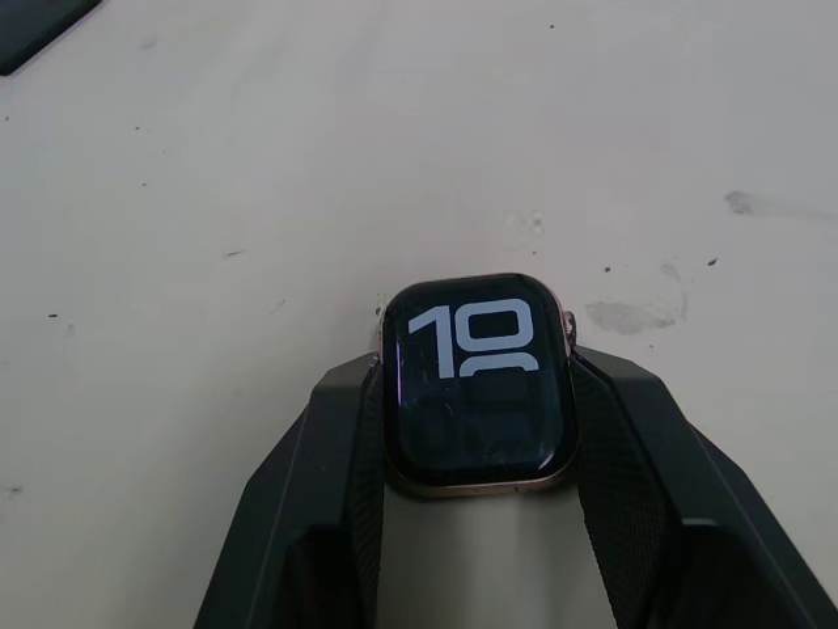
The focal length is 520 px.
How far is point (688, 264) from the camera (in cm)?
11.8
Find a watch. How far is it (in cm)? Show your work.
Pixel: (475, 347)
Edges: (475, 276), (482, 491)
Size in the image = √((482 − 475)² + (491 − 276)²) = 215 px
Real size ≈ 4.1 cm
Distance = focal length × real size / size in the image = 520 × 4.1 / 215 = 9.9 cm
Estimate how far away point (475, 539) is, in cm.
9.2
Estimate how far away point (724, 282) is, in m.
0.12
